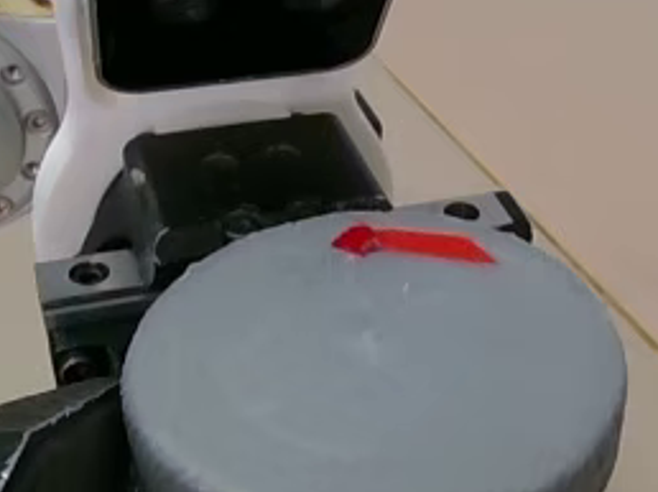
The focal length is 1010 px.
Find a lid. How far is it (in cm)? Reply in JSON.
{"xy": [378, 411], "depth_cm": 8.8}
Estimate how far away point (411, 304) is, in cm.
10.2
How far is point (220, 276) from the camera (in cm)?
10.6
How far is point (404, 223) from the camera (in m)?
0.118
